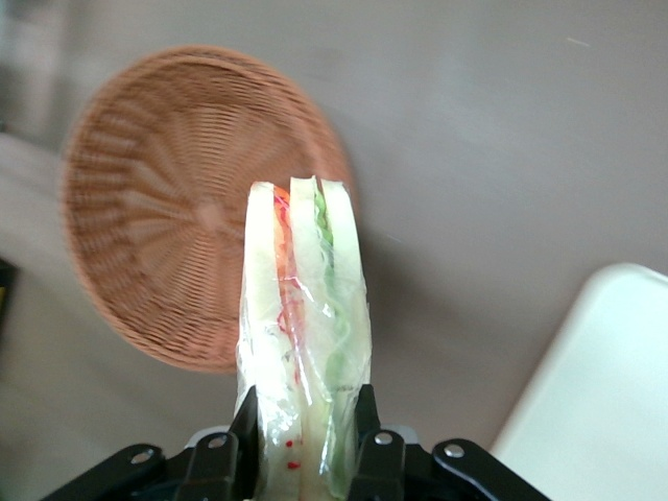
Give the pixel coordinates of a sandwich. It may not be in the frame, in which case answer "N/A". (306, 334)
